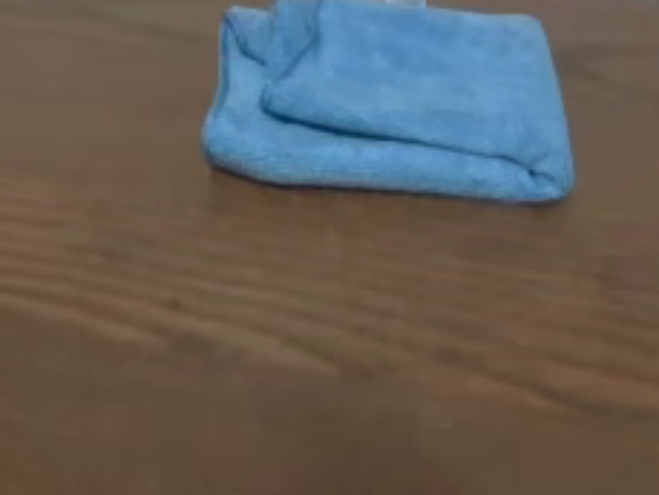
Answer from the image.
Give an estimate of the overall length of the blue cloth. Answer in inches. Leave out the unit.
6.1
How far away does the blue cloth sit from the point where this was shot, in inches? Leave out the unit.
16.4
